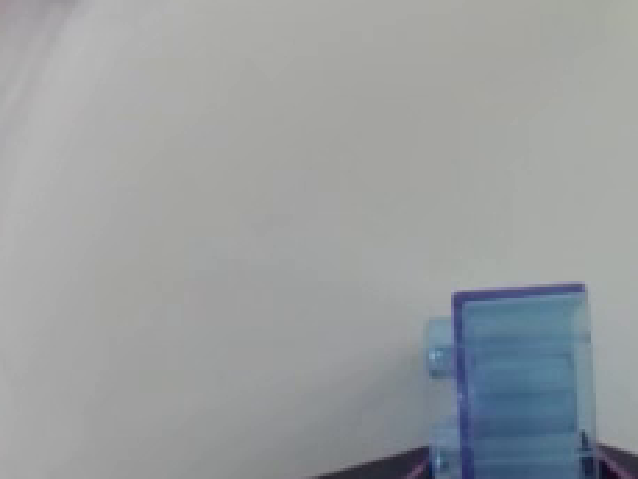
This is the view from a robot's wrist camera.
Q: Find the distance between pixel (23, 235) and the camera. (in inches) Return JSON.
A: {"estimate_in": 6.4}
Q: Let me know the depth of pixel (608, 40). (in inches) Return JSON.
A: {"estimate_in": 4.8}
Q: depth of pixel (252, 313)
(in inches) Return JSON.
A: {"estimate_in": 5.3}
